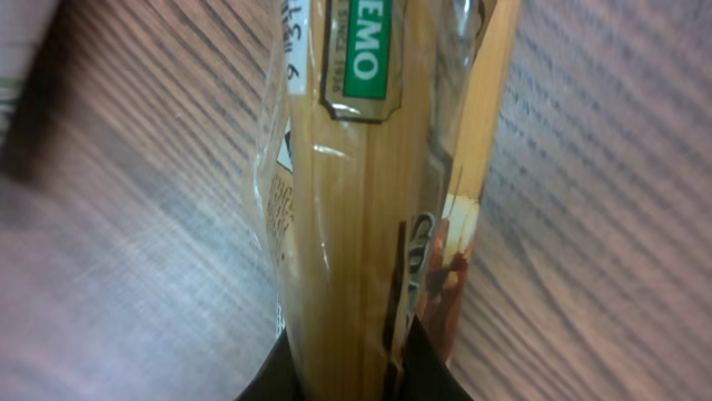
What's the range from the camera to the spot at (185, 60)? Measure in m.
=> about 0.111 m
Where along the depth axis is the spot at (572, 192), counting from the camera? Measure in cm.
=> about 11.1 cm
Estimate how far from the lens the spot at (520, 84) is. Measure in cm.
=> about 10.5 cm
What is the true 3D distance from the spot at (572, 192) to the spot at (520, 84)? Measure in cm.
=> about 3.7 cm
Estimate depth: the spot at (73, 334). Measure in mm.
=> about 143 mm
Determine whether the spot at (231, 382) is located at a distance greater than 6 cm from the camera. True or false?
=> true
